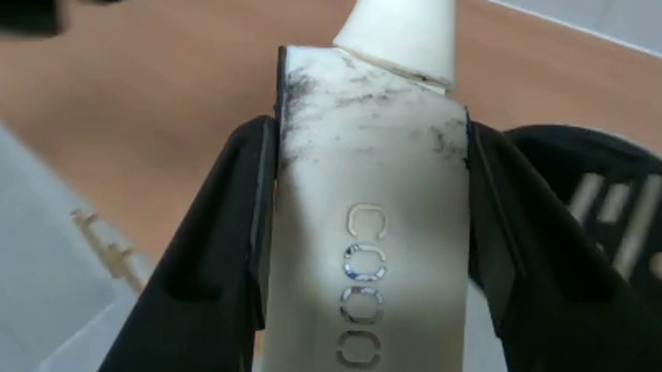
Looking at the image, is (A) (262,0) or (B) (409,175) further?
(A) (262,0)

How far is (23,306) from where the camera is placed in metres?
1.108

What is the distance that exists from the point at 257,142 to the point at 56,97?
72.6 centimetres

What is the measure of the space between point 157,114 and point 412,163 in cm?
61.7

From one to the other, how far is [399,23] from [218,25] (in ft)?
2.458

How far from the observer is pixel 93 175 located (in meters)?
0.619

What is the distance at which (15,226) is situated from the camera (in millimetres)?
1013

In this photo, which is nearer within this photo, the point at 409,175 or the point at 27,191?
the point at 409,175

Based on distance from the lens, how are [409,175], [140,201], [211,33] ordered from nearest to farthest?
[409,175] → [140,201] → [211,33]

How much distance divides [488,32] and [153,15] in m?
0.534

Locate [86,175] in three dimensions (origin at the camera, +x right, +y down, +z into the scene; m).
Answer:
(-0.285, -0.013, 0.621)

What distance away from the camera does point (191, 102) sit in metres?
0.693

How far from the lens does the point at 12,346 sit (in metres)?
1.133

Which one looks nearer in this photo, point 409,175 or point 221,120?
point 409,175

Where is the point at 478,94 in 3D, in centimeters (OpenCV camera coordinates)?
(17.9, -11.1, 64.4)

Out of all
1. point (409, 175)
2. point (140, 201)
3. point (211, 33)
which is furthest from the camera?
point (211, 33)

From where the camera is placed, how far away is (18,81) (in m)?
0.780

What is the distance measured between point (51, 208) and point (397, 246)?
108.4 cm

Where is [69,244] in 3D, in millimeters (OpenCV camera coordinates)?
(-548, 122, 1126)

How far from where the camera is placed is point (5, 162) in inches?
37.12

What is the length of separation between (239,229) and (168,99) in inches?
25.56

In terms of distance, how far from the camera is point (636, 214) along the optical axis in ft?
0.925

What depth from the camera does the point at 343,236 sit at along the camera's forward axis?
121 mm
